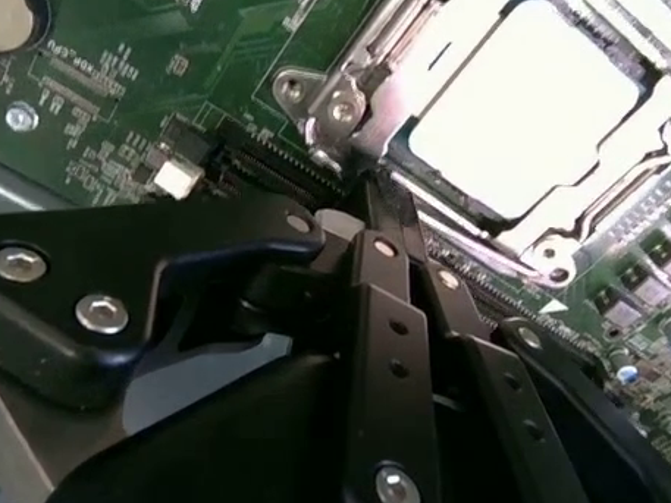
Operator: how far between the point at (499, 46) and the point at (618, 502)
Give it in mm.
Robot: 94 millimeters.
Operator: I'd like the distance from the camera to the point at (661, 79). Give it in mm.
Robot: 134 millimeters.
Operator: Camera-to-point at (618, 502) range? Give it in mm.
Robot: 94 millimeters.
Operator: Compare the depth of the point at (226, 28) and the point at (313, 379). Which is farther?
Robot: The point at (226, 28).
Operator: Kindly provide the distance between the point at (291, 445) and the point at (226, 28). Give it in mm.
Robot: 100 millimeters.
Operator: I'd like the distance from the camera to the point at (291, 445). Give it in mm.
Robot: 74 millimeters.
